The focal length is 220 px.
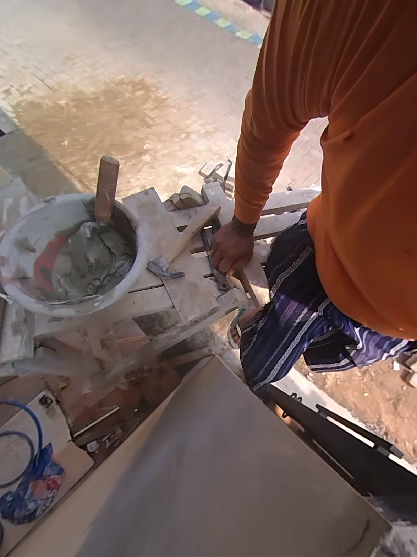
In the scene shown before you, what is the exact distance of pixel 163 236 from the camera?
60.6 cm

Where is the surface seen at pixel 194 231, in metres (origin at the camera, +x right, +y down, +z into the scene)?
(-0.037, -0.124, 0.568)

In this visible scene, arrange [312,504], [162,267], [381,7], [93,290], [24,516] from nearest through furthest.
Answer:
[312,504] → [381,7] → [93,290] → [162,267] → [24,516]

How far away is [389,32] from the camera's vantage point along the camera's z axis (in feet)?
0.381

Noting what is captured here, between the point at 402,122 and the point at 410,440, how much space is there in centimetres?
286.7

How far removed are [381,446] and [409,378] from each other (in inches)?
86.74

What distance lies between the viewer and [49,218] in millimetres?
442

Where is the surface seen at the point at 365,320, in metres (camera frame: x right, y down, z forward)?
(0.273, 0.072, 0.381)

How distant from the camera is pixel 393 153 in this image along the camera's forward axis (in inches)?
5.88

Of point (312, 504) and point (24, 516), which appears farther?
point (24, 516)

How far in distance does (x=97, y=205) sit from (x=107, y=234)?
0.090m

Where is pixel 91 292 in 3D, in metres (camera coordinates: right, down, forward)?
(-0.263, 0.030, 0.490)

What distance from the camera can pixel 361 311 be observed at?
0.364m

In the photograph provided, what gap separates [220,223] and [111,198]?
29.7 cm

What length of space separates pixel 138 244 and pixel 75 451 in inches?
75.91

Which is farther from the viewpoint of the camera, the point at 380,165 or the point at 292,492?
the point at 380,165

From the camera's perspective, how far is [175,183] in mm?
2568

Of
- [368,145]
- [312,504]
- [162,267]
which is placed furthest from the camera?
[162,267]

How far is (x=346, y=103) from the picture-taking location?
154 millimetres

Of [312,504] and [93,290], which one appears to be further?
[93,290]

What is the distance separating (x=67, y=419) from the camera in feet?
5.418

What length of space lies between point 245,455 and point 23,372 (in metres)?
0.614

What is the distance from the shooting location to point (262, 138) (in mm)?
349
